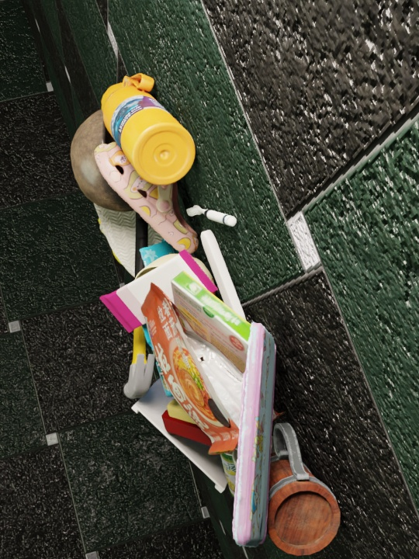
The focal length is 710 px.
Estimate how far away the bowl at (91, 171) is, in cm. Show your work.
Opposite edges: (94, 111), (125, 211)
Physical size across the line of sight: about 16.3 cm
Apparent size = sqrt((125 - 94)^2 + (211 - 111)^2) = 105 px
Distance from the camera = focal length * physical size / apparent size = 710 * 16.3 / 105 = 110.2 cm
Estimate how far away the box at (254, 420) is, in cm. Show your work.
Opposite edges: (262, 323), (247, 547)
Physical size across the line of sight: about 23.1 cm
Apparent size = sqrt((262 - 247)^2 + (547 - 323)^2) = 225 px
Distance from the camera = focal length * physical size / apparent size = 710 * 23.1 / 225 = 72.9 cm
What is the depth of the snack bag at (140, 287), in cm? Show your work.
Opposite edges: (110, 311), (205, 265)
Physical size across the line of sight: about 14.5 cm
Apparent size = sqrt((205 - 110)^2 + (311 - 265)^2) = 106 px
Distance from the camera = focal length * physical size / apparent size = 710 * 14.5 / 106 = 97.1 cm
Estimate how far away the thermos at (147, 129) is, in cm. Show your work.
Opposite edges: (116, 83), (180, 179)
Physical size across the line of sight: about 14.9 cm
Apparent size = sqrt((180 - 116)^2 + (179 - 83)^2) = 115 px
Distance from the camera = focal length * physical size / apparent size = 710 * 14.9 / 115 = 92.0 cm
